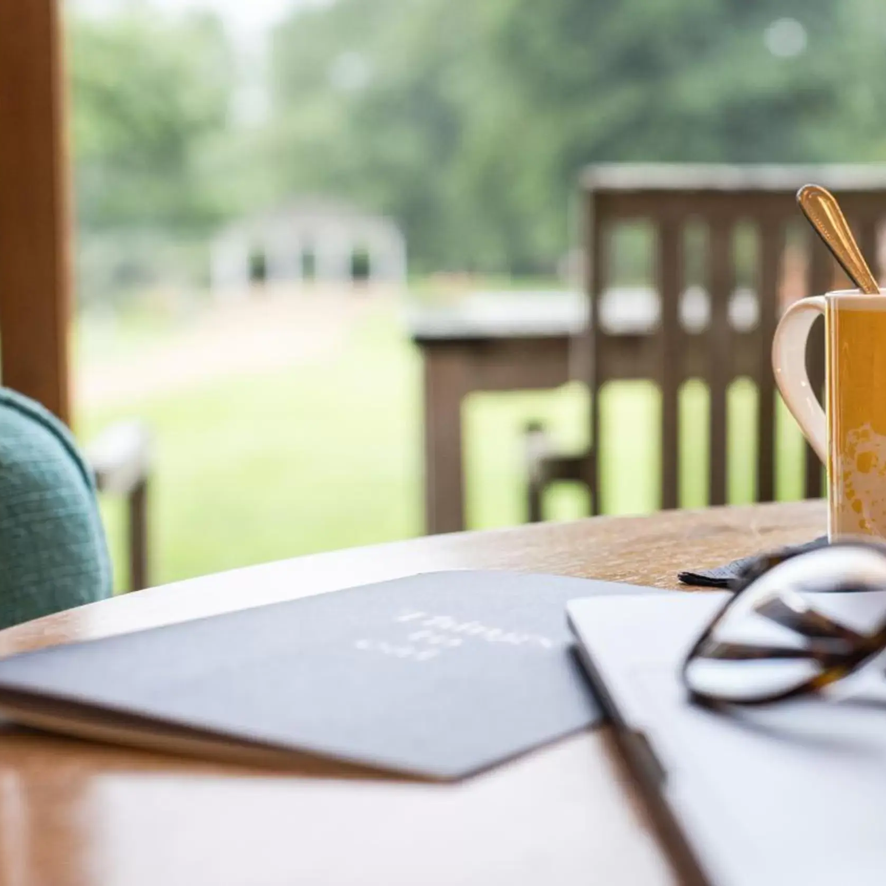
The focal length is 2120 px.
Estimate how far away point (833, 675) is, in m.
0.516
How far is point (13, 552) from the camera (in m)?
0.763
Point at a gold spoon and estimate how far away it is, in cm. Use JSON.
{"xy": [836, 235], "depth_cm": 72.8}
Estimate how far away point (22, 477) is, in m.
0.776
